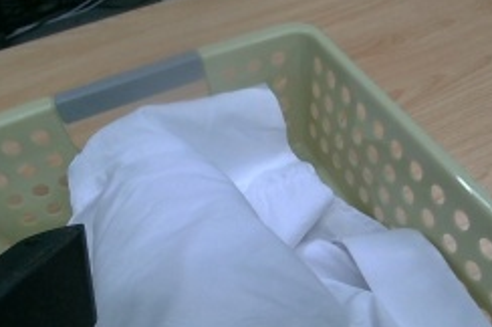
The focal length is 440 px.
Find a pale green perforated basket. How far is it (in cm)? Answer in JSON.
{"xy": [396, 126], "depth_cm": 19.4}
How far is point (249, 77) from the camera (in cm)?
24.9
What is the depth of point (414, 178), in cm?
19.4
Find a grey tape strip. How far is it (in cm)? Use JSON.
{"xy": [132, 85], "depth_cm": 22.9}
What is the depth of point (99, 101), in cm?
22.8
